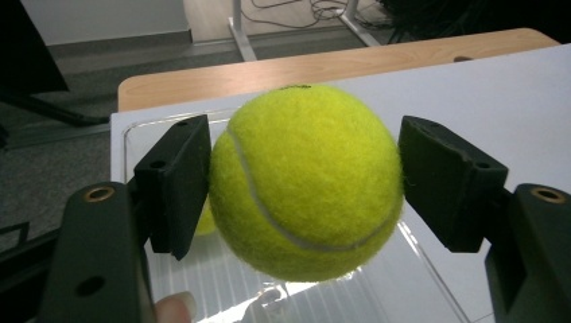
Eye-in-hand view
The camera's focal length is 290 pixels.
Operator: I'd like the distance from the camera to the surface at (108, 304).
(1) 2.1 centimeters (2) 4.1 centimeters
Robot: 2
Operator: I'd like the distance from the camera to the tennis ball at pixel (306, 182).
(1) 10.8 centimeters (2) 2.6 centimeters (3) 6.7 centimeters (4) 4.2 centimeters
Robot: 3
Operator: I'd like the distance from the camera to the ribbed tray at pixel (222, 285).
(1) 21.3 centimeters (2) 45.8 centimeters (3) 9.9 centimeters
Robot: 1
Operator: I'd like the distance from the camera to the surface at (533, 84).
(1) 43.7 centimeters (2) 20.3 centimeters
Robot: 1
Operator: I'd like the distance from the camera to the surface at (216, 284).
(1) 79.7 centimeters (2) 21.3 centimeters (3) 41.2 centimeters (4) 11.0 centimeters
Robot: 2
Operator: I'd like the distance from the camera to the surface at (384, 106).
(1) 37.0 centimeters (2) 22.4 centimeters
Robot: 1
